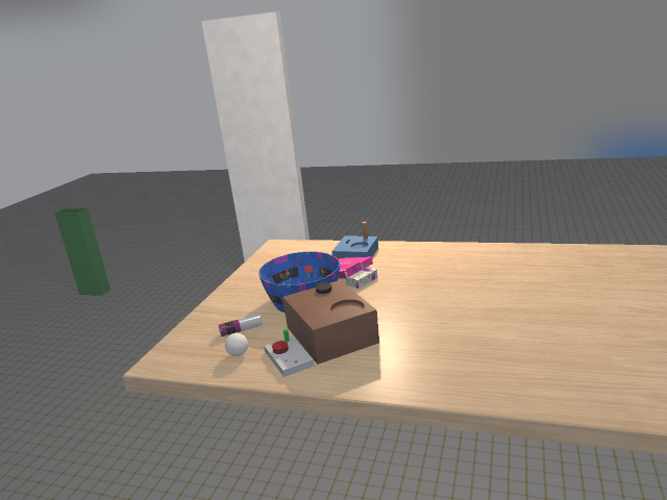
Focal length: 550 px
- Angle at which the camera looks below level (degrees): 22
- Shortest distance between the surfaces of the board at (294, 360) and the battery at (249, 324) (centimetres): 7.5
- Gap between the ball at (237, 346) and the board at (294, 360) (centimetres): 2.5
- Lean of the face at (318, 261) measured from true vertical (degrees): 13
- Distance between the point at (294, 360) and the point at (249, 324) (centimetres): 14.7
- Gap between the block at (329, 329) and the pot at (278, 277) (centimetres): 0.6
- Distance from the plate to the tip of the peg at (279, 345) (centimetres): 0.8
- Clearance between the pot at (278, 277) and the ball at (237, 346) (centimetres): 10.8
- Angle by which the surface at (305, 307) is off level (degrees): 0
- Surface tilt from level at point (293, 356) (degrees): 0
